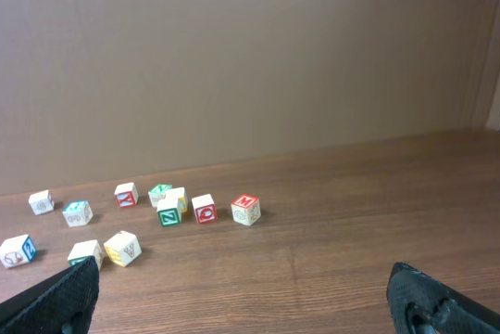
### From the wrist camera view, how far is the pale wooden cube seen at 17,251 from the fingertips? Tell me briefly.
17.5 inches, roughly.

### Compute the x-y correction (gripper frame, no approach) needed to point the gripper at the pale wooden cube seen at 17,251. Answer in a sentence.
It's 12.2 inches left and 8.0 inches down.

